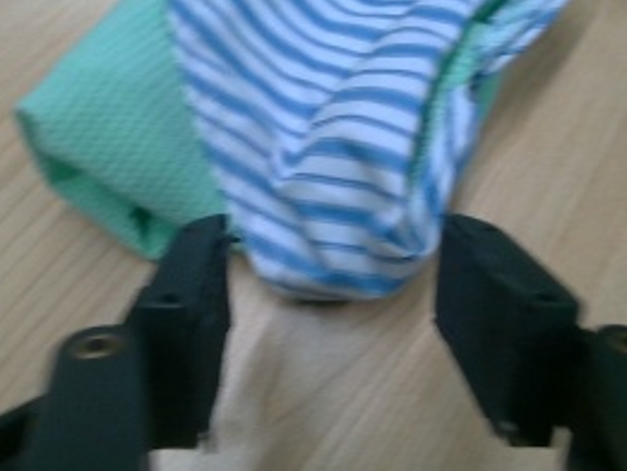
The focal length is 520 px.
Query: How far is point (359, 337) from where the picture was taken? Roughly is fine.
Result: 14 centimetres
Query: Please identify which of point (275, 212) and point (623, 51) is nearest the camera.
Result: point (275, 212)
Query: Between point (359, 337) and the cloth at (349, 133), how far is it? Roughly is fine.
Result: 6 centimetres
